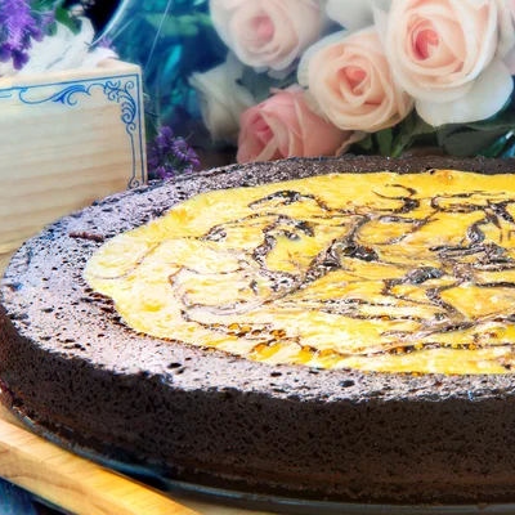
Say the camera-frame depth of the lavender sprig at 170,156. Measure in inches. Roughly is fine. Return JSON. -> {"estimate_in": 31}
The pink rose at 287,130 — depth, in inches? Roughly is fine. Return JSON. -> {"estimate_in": 31}
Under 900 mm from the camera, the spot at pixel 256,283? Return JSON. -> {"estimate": true}
